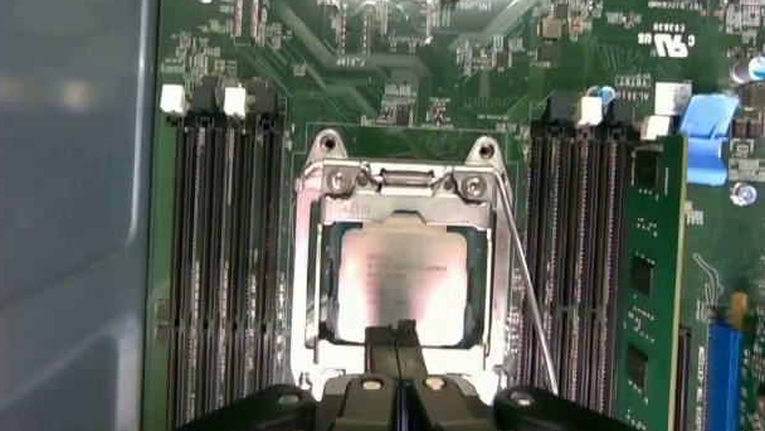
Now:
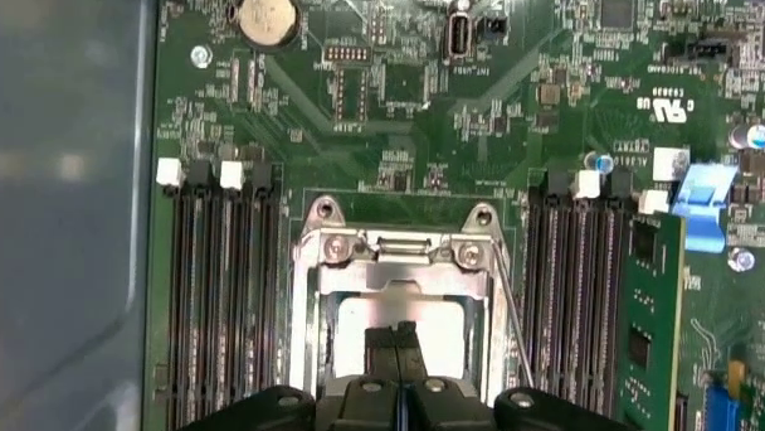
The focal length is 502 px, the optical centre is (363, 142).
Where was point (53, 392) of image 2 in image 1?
[56, 302]
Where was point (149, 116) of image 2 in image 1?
[152, 51]
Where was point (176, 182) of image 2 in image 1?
[180, 109]
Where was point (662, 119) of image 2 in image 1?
[663, 53]
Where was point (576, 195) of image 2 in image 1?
[579, 123]
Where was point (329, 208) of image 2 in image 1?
[331, 143]
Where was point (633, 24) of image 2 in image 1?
out of view
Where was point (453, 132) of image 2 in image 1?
[455, 67]
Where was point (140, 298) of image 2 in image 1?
[142, 231]
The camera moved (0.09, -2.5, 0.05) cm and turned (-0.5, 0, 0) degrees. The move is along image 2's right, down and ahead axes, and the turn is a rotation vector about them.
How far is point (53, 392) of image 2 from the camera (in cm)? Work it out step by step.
Match in image 1: (56, 302)
Lens distortion: small
With the camera's turn undone = (56, 302) rotated by (0.5, 0, 0) degrees = (57, 297)
Shift in y = 297 - 392 = -95 px
Pixels from centre = 297 - 142 = 155 px
Depth = (focal length * move down - pixels from centre * move ahead) / shift = (502 * (-2.5) - 155 * 0.05) / (-95) = (-1255 - 7.75) / (-95) = -1262.75 / (-95) = 13.3 cm
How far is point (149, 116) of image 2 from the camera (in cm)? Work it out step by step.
Match in image 1: (152, 51)
Lens distortion: small
With the camera's turn undone = (152, 51) rotated by (0.5, 0, 0) degrees = (152, 46)
Shift in y = 46 - 116 = -70 px
Pixels from centre = 46 - 142 = -96 px
Depth = (focal length * move down - pixels from centre * move ahead) / shift = (502 * (-2.5) - (-96) * 0.05) / (-70) = (-1255 - (-4.8)) / (-70) = -1250.2 / (-70) = 17.9 cm
